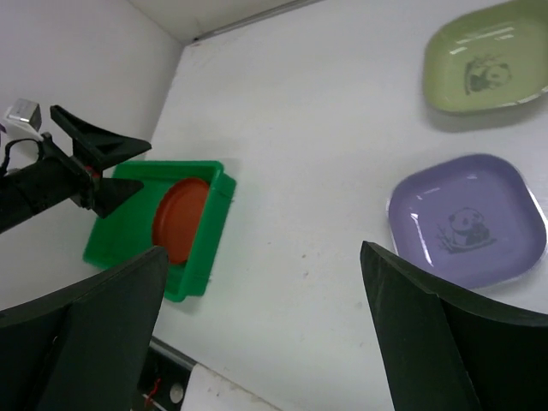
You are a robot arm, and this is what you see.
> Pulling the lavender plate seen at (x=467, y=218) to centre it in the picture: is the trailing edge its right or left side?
Right.
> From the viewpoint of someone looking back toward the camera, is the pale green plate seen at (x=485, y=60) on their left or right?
Left.
